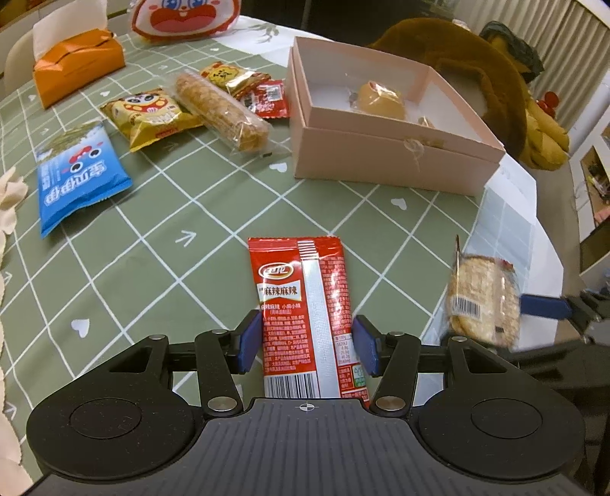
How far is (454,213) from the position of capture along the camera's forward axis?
25.2 centimetres

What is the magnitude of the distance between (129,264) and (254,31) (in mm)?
520

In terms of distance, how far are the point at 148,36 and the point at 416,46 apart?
65.9cm

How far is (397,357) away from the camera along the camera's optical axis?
0.082 meters

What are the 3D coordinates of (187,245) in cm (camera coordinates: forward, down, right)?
(18.7, -0.5, -8.2)

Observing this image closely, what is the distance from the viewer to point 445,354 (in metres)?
0.085

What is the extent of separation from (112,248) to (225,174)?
0.111 metres

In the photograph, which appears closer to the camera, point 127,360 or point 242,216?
point 127,360

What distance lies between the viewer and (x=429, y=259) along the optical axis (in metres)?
0.218

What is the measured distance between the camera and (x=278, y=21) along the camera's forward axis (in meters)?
1.792

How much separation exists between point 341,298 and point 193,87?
256 millimetres

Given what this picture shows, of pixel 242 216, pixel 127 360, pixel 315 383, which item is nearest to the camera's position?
pixel 127 360

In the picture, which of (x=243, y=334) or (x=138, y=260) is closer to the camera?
(x=243, y=334)

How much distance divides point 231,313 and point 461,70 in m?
0.759

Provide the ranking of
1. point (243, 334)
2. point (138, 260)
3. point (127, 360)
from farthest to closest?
point (138, 260), point (243, 334), point (127, 360)

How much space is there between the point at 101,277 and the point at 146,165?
0.367ft

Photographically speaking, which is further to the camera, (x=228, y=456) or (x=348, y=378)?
(x=348, y=378)

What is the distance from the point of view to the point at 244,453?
46mm

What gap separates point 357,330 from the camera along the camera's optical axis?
135mm

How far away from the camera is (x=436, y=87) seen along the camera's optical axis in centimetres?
31.3

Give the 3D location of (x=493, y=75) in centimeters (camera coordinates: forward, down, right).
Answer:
(49.7, -44.6, 47.5)

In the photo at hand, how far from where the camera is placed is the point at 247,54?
36.9cm

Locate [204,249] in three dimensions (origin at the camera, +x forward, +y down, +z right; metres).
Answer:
(0.188, -0.002, -0.070)
